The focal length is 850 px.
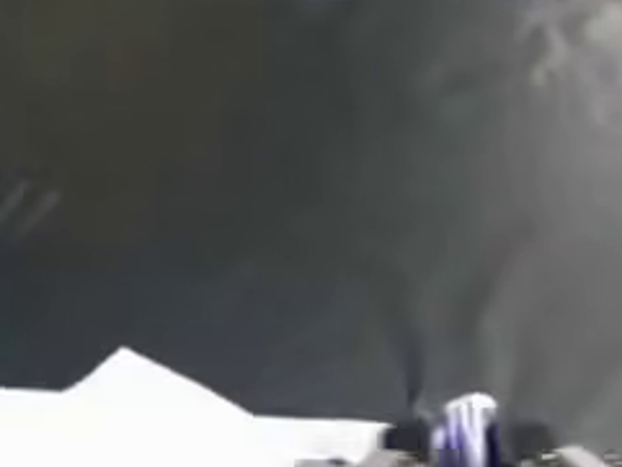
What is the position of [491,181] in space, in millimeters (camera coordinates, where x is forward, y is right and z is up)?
(347, 75, 21)

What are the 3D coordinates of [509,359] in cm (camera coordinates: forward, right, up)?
(27.3, 6.5, -4.1)

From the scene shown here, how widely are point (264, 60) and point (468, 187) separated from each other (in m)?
0.15

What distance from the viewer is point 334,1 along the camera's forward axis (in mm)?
496

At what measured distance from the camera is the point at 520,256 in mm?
309

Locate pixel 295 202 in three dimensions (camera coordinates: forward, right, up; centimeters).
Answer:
(35.4, -0.5, 1.3)

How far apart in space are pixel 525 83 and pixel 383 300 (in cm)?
15.7

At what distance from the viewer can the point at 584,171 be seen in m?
0.34

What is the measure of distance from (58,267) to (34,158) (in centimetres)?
8.4

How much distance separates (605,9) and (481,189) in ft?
0.58

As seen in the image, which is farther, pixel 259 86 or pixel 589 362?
pixel 259 86

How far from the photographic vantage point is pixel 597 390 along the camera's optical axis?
257 millimetres

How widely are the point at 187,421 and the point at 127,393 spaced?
0.03 meters

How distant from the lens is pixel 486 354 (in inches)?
10.85

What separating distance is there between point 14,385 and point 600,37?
1.043 ft

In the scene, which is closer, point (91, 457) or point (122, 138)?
point (91, 457)

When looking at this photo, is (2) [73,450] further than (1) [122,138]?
No

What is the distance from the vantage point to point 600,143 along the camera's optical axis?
14.05 inches

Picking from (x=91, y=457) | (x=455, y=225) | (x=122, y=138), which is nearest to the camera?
(x=91, y=457)

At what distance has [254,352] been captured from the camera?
0.29 meters

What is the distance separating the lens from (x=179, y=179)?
37.8 centimetres

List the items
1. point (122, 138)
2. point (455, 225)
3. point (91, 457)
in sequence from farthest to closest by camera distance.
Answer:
1. point (122, 138)
2. point (455, 225)
3. point (91, 457)

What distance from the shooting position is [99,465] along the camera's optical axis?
25.9cm
